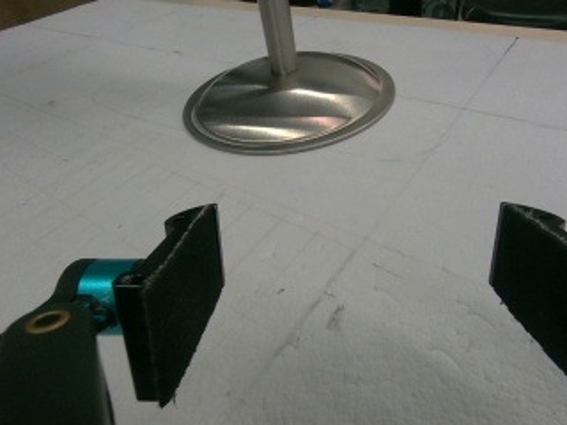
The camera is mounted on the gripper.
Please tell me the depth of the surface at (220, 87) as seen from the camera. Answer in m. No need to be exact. about 0.28 m
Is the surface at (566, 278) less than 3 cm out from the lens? no
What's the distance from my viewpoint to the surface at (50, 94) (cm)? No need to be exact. about 34 cm
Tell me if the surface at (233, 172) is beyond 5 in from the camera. yes
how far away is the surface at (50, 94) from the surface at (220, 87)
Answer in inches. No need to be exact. about 6 in
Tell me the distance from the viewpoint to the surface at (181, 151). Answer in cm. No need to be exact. about 24 cm
